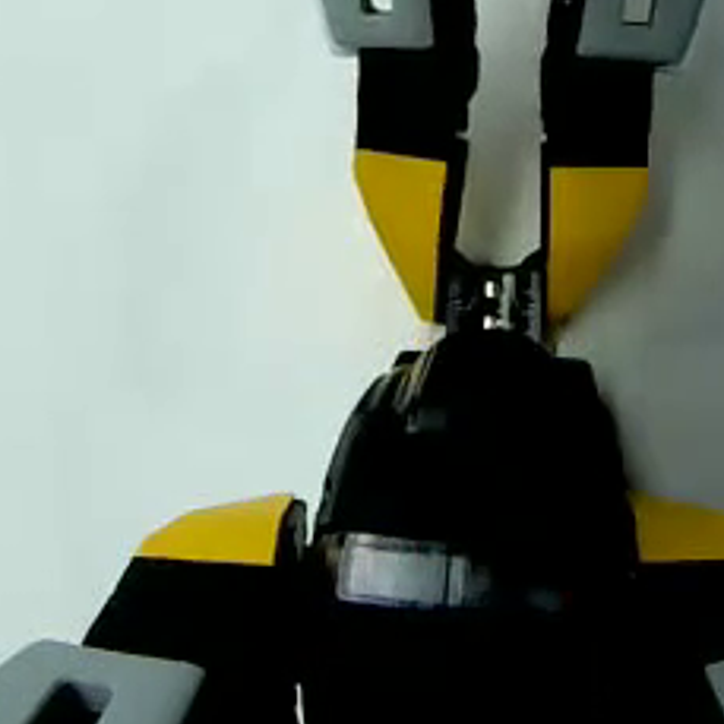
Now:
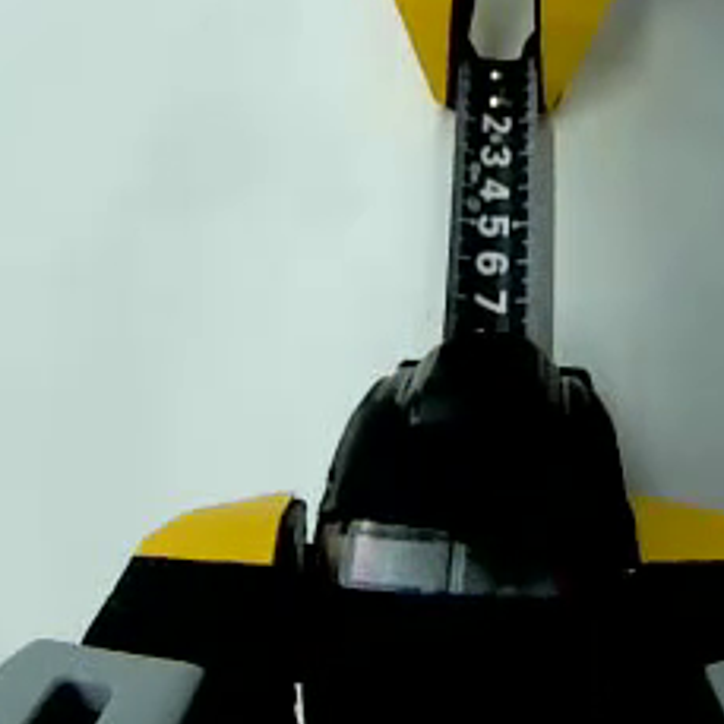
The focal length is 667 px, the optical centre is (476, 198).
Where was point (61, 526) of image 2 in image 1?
[65, 519]
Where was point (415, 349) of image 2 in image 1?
[417, 344]
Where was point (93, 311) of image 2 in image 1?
[95, 305]
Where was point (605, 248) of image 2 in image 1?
hidden
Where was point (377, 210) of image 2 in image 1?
hidden
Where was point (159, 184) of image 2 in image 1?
[161, 177]
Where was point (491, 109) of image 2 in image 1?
moved
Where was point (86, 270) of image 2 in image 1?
[88, 263]
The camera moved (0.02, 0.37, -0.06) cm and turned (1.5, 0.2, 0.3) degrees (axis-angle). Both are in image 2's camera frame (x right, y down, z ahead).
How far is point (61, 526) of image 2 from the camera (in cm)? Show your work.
Same point in image 1: (65, 519)
Lens distortion: too large to triangulate
Depth ≈ 15.6 cm
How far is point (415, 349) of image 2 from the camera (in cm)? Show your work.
Same point in image 1: (417, 344)
Lens distortion: small
Corrected for the turn = (417, 344) rotated by (-1.5, -0.2, -0.3) degrees = (415, 363)
Parallax in y = 363 − 349 = 14 px
Pixels from centre = 363 − 198 = 165 px
Depth = (focal length × move down − pixels from centre × move ahead) / parallax = (667 × 0.37 − 165 × (-0.06)) / 14 = (246.79 − (-9.9)) / 14 = 256.69 / 14 = 18.3 cm
